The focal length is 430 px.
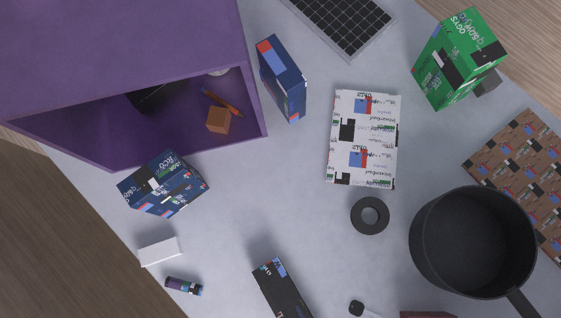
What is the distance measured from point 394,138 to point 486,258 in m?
0.253

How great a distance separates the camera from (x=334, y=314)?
28.33 inches

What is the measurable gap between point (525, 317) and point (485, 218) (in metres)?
0.174

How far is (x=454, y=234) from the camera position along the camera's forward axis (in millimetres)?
735

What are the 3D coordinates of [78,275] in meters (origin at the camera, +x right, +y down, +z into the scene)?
(-0.395, 0.228, 0.838)

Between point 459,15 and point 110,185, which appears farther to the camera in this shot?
point 110,185

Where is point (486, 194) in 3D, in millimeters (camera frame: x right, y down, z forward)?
(331, 57, 689)

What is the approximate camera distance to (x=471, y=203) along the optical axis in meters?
0.745

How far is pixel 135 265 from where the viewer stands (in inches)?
45.89

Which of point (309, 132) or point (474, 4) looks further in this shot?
point (474, 4)

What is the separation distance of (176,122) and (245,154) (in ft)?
0.469

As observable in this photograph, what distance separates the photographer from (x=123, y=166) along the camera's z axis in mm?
784

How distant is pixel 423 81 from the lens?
0.778 m

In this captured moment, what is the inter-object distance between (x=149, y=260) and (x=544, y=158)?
71.0 cm

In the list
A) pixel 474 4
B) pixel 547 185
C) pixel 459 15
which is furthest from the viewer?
pixel 474 4

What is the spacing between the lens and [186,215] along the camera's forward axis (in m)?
0.769

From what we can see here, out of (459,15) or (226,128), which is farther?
(226,128)

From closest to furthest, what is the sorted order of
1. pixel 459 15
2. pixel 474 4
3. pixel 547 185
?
pixel 459 15, pixel 547 185, pixel 474 4

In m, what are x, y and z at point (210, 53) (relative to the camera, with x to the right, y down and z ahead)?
(-0.081, -0.121, 0.490)

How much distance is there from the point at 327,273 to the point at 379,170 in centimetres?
20.1

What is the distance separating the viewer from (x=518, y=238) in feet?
2.244

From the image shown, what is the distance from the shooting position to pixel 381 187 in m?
0.752

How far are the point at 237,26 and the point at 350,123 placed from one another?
0.348 metres
